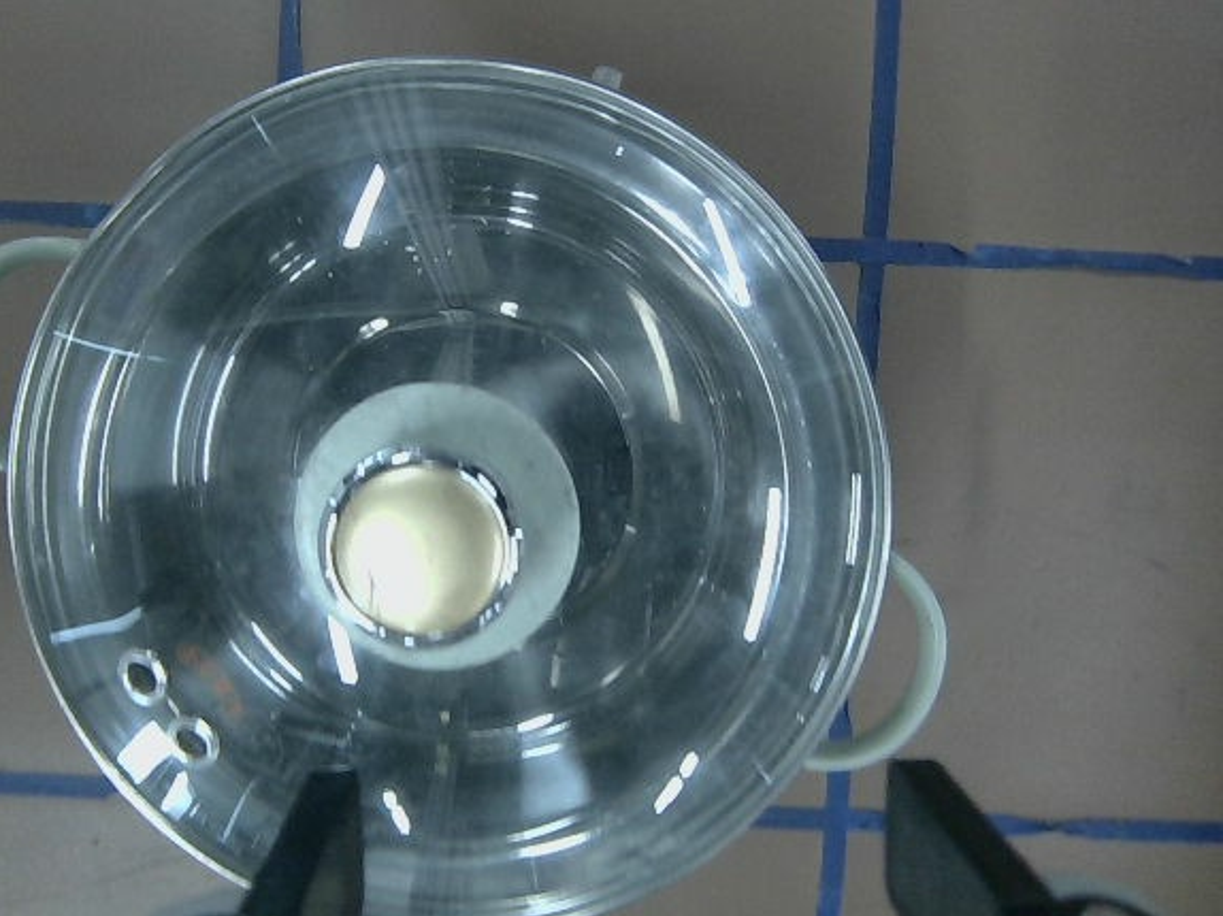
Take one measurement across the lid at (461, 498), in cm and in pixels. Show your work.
Actual size ≈ 24.2 cm
Edge pixels: (13, 439), (883, 555)
Apparent size = √((883 - 13)² + (555 - 439)²) = 878 px
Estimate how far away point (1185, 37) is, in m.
0.397
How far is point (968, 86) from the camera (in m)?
0.398
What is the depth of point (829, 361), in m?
0.271
